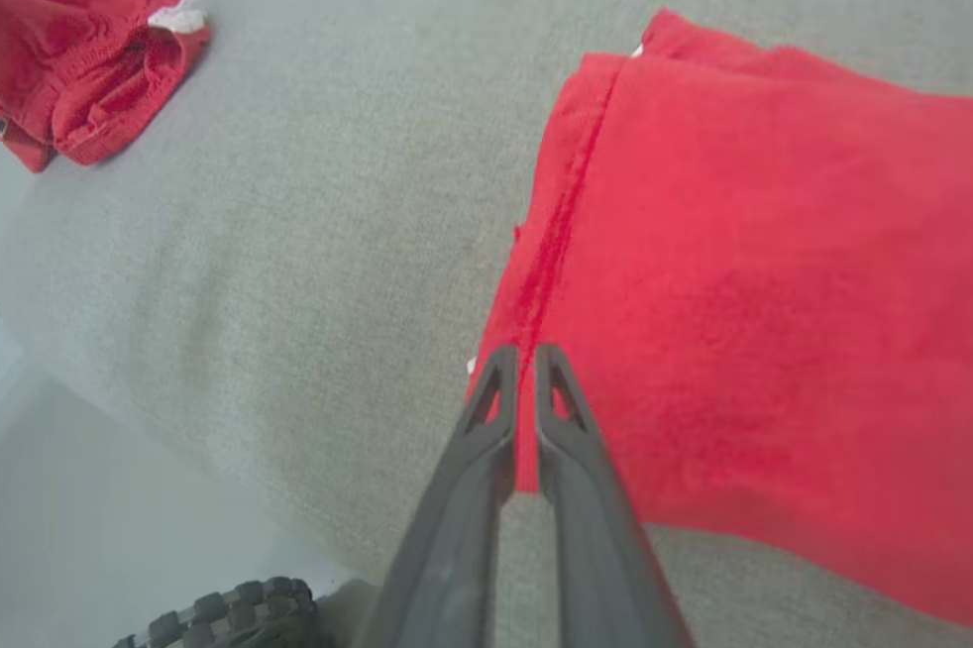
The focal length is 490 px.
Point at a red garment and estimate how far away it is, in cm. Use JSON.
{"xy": [839, 270], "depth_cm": 13.4}
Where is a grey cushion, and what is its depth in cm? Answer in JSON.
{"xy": [249, 281], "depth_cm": 25.9}
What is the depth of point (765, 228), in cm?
14.3
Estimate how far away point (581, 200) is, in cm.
16.4
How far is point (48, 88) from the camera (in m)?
0.341
